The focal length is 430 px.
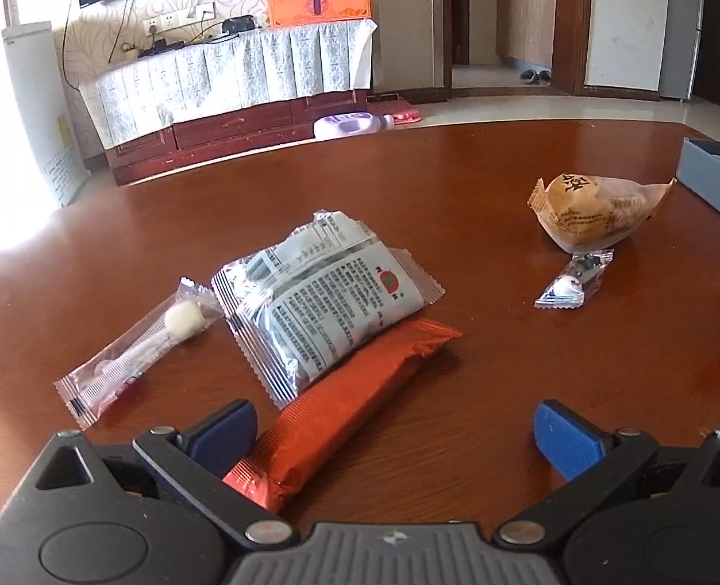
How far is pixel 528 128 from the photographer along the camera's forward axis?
41.4cm

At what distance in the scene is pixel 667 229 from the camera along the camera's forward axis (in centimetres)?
25.1

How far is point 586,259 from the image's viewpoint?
0.668 feet

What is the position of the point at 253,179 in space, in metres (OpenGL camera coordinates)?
(-0.094, 0.099, -0.356)

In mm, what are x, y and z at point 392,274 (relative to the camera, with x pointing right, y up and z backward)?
(15, 8, -195)

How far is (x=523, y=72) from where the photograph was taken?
9.335 ft

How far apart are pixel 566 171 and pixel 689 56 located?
3.78 meters

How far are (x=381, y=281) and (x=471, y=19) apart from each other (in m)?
3.96

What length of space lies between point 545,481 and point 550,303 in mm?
98

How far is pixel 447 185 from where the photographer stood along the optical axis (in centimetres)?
31.2

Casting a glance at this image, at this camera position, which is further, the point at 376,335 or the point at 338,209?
the point at 338,209

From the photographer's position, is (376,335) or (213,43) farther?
(213,43)

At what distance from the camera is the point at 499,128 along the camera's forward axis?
1.364 feet

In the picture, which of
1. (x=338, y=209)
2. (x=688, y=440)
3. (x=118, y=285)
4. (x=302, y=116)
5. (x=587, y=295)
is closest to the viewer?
(x=688, y=440)

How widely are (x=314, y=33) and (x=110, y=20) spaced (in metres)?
1.12

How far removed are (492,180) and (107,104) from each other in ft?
5.94

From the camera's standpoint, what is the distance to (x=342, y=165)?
0.36 m

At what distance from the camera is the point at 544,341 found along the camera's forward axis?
0.601 feet

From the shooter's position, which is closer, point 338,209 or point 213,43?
point 338,209

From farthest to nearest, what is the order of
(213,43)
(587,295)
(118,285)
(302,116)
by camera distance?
(302,116) → (213,43) → (118,285) → (587,295)

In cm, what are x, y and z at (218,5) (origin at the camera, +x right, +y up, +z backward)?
(-73.7, 142.5, -168.1)

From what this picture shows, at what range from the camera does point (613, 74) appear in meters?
2.39

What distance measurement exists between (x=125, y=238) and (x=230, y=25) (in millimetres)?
1963
